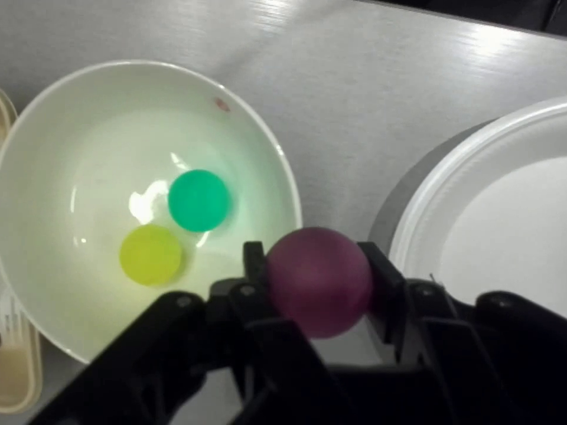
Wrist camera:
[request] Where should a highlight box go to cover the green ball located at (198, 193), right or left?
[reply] left
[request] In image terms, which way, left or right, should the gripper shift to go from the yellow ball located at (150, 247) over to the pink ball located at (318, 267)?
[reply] right
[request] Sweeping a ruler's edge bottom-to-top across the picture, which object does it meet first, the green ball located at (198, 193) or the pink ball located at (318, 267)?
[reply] the pink ball
